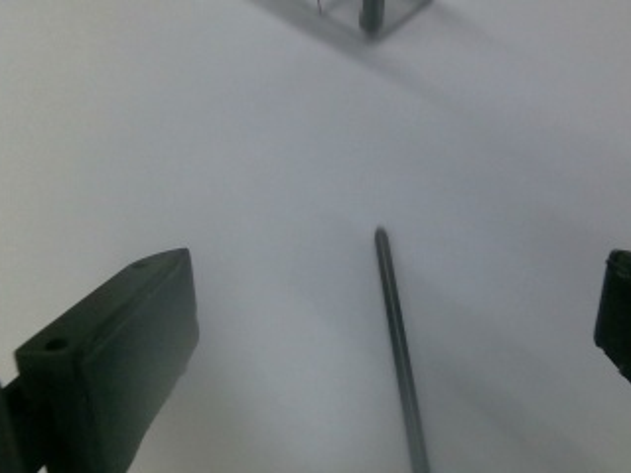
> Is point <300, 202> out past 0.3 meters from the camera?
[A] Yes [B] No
B
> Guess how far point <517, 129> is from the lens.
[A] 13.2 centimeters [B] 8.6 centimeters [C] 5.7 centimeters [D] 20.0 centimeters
D
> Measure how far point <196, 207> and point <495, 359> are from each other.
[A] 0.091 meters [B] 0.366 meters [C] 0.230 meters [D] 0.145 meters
D
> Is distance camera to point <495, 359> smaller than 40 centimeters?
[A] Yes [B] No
A
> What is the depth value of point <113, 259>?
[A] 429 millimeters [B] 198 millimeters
B
